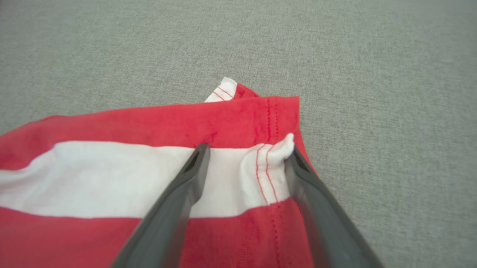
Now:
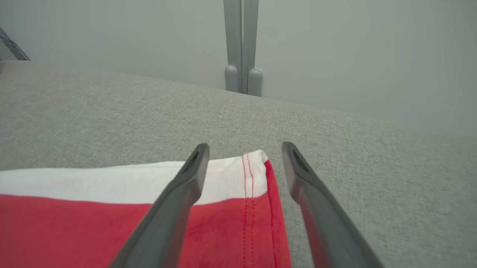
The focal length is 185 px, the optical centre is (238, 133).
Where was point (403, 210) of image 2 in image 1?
[407, 60]
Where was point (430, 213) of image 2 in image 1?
[432, 62]
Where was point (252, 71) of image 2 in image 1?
out of view
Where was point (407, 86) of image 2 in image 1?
out of view
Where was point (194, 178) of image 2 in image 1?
on the gripper
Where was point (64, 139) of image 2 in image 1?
[91, 37]
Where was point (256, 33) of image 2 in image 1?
out of view
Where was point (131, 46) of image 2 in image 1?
out of view
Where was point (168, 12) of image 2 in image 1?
out of view
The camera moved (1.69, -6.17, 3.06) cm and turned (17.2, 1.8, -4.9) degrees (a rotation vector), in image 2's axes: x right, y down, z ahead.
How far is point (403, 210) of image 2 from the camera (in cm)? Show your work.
Same point in image 1: (407, 60)
Lens distortion: too large to triangulate
Depth ≈ 13.6 cm
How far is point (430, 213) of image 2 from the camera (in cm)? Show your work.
Same point in image 1: (432, 62)
Lens distortion: too large to triangulate
Depth ≈ 13.5 cm
